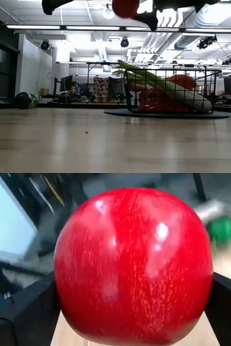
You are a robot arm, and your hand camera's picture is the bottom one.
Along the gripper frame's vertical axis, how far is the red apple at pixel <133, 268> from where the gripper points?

Just 0.8 inches up.

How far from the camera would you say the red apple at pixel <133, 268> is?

Close to 2.9 inches.

